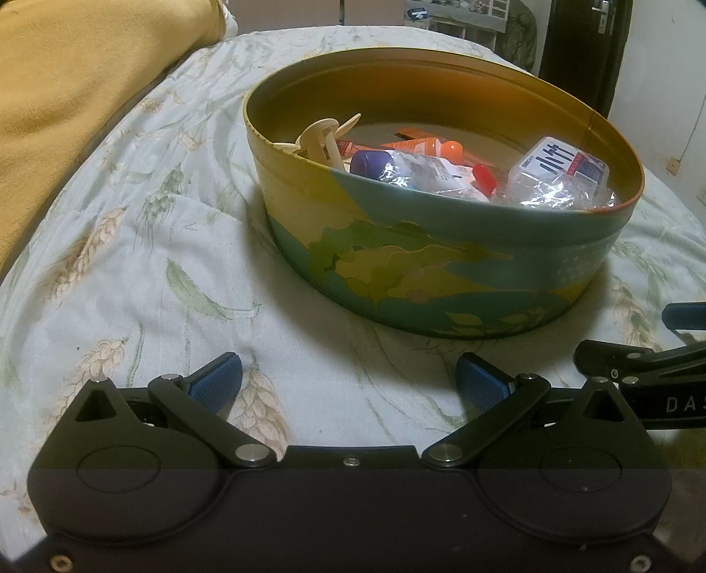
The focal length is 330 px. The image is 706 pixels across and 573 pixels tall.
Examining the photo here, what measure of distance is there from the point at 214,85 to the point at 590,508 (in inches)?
21.52

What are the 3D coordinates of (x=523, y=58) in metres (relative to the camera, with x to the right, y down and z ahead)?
(1.565, -2.000, 2.204)

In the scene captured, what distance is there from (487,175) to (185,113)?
351mm

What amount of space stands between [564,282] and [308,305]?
0.443ft

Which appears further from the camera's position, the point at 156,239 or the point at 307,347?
the point at 156,239

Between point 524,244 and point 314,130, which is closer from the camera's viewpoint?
point 524,244

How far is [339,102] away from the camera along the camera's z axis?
11.61 inches

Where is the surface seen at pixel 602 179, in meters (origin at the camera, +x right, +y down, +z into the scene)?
(0.165, -0.065, 0.163)

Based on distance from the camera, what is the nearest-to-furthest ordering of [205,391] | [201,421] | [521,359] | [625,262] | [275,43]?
[201,421], [205,391], [521,359], [625,262], [275,43]

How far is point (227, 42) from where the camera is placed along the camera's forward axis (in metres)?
0.616

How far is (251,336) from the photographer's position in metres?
0.160

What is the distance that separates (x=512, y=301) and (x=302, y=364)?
0.104m

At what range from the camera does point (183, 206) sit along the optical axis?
21.7cm

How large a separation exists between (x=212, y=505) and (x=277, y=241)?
17.1 centimetres

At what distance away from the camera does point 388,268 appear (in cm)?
14.3

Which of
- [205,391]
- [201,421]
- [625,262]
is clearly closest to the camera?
[201,421]

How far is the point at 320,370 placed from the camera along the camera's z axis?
0.151m

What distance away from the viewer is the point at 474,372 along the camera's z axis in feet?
0.394

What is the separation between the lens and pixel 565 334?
0.161 m

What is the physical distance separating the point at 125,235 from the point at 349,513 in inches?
9.29

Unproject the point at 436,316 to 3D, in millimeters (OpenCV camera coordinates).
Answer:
(41, 19, 155)

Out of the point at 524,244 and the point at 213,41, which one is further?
the point at 213,41

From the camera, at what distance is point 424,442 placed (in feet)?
0.419
